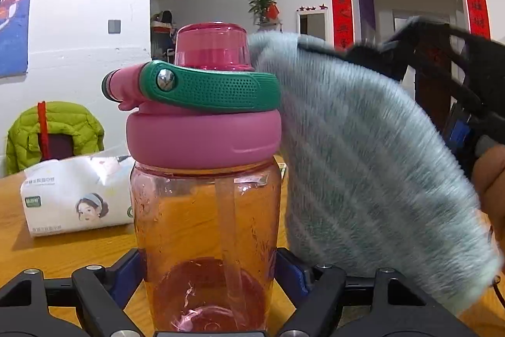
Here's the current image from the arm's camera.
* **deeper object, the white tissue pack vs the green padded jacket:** The green padded jacket.
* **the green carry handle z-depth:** 3 in.
